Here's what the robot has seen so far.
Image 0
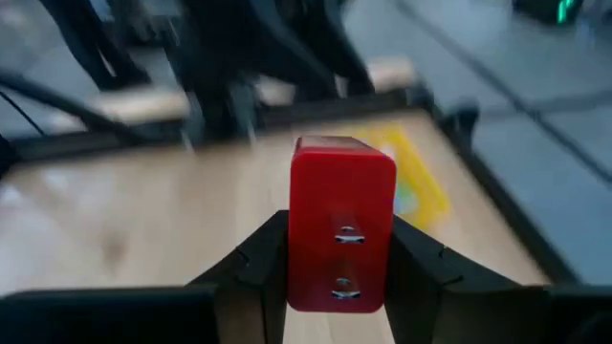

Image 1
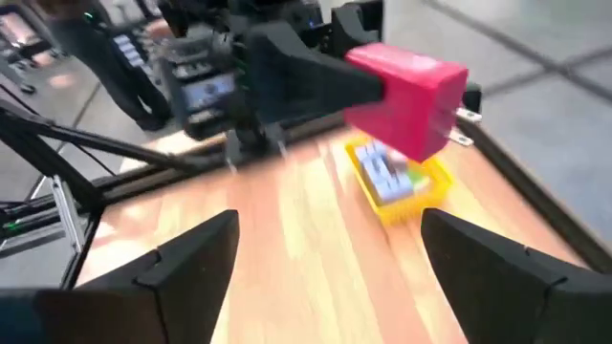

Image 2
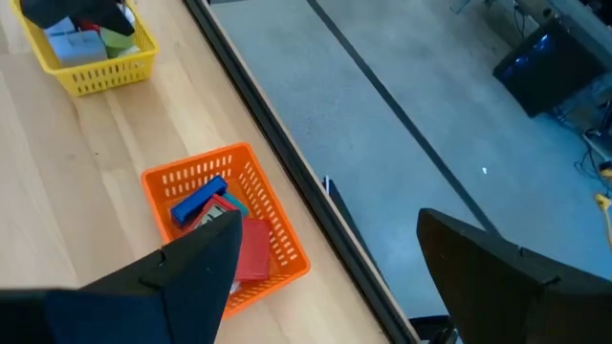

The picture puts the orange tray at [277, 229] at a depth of 13 in.
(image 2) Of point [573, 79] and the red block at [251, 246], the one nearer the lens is the red block at [251, 246].
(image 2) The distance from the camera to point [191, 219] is 13 in.
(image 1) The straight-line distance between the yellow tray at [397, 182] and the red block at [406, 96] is 12 in.
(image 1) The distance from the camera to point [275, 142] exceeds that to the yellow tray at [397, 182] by 8 in.
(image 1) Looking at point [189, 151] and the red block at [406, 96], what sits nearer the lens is the red block at [406, 96].
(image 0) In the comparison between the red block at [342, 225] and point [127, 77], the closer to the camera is the red block at [342, 225].
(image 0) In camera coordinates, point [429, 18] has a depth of 118 in.
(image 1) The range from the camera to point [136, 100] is 88 in.
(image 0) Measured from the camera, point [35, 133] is 22 in away.
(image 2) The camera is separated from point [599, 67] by 75 in.
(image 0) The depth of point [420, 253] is 3 in.
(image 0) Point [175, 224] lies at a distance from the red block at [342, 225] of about 15 in.
